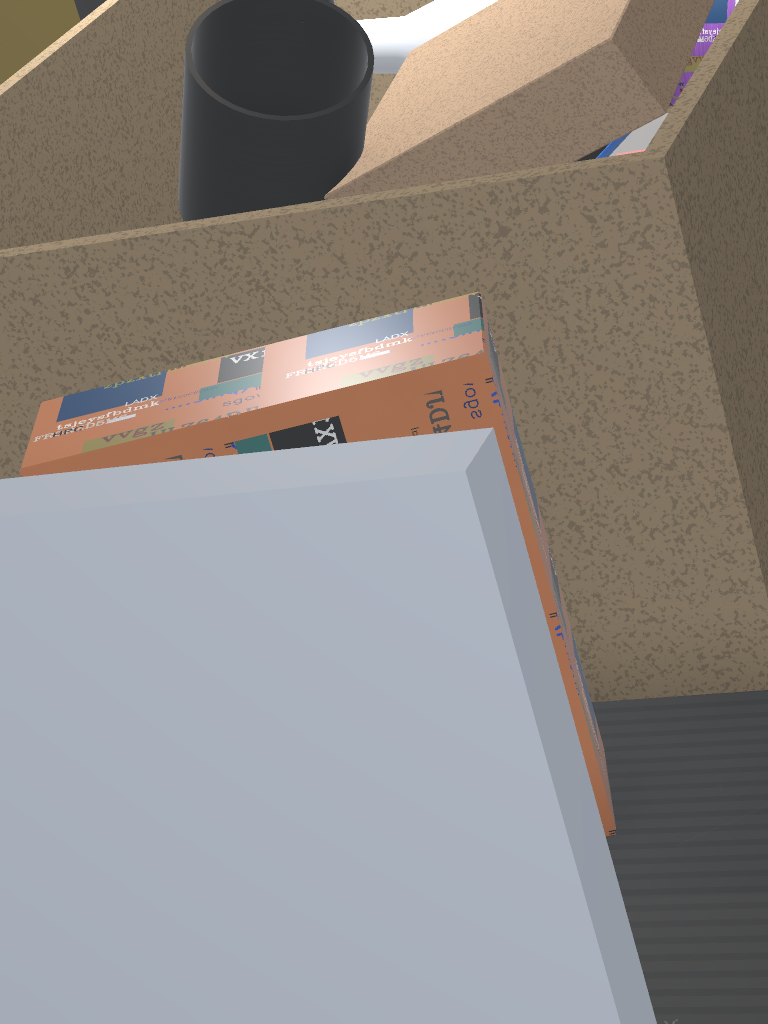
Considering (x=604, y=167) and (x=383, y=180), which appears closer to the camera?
(x=604, y=167)

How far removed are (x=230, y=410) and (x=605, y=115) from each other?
0.386m

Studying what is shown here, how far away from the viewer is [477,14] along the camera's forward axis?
1.382 m

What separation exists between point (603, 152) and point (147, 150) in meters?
0.253

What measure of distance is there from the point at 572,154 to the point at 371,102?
39.8 cm

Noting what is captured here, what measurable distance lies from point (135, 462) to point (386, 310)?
0.143m

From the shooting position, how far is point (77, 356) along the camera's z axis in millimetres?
1061

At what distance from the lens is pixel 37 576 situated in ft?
1.967

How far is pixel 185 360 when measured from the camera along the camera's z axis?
104.6cm

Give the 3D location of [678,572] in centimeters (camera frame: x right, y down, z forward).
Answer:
(11.2, 2.3, 102.3)

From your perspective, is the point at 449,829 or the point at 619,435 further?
the point at 619,435

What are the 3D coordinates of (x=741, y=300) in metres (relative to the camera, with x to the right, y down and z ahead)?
(0.136, -0.081, 1.022)

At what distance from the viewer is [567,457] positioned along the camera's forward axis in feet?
3.326

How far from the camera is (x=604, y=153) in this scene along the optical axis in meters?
1.484

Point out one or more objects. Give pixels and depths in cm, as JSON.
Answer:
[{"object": "box", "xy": [525, 89], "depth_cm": 123.4}]

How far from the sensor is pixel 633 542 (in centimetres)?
102.3

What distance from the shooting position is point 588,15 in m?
1.253

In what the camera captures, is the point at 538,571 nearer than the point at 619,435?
Yes
